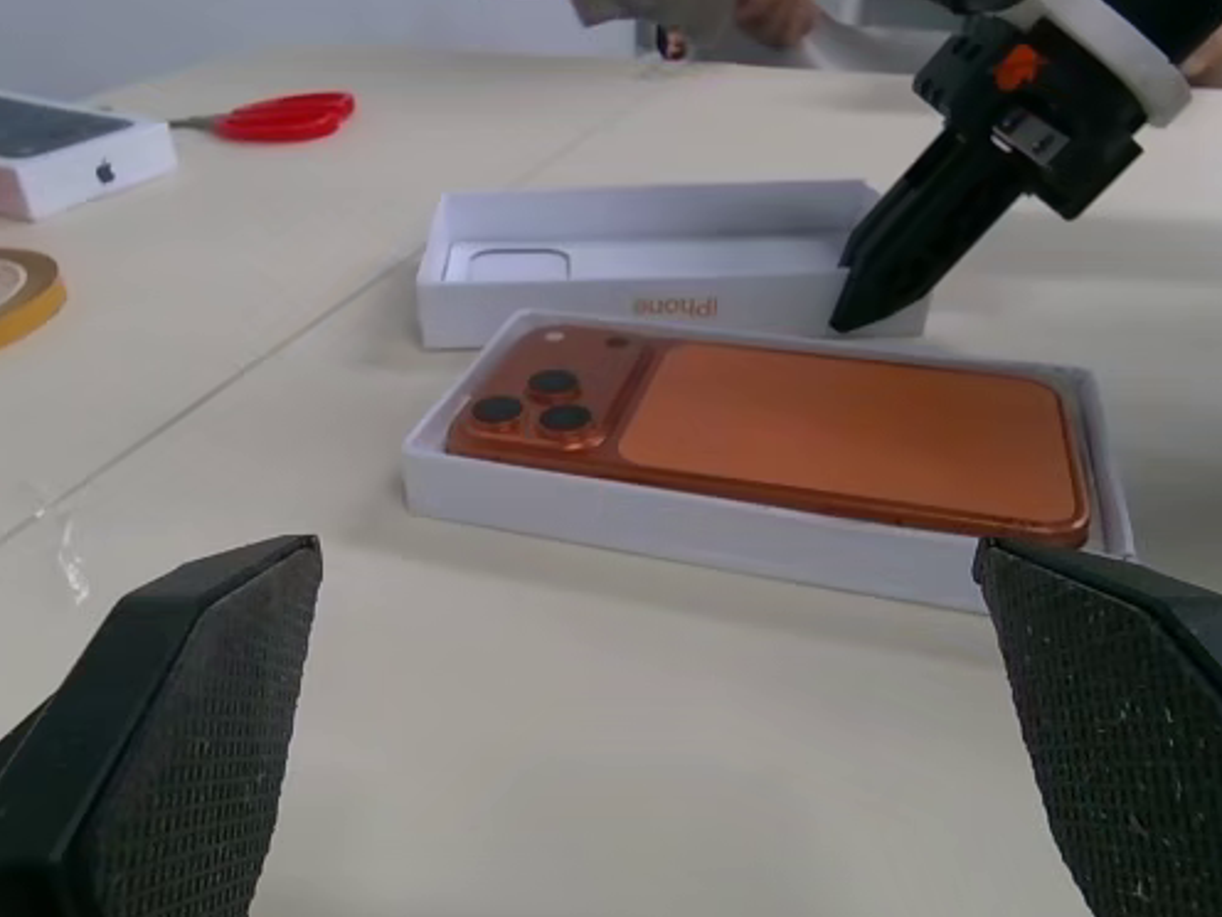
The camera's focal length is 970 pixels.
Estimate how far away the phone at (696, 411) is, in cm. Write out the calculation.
Real size ≈ 15.6 cm
Endpoints: (483, 380), (1083, 468)
Size in the image = √((1083 − 483)² + (468 − 380)²) = 606 px
Depth = focal length × real size ÷ size in the image = 970 × 15.6 ÷ 606 = 25.0 cm
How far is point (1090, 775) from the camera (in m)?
0.082
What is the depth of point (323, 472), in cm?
28.2
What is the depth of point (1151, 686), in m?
0.073
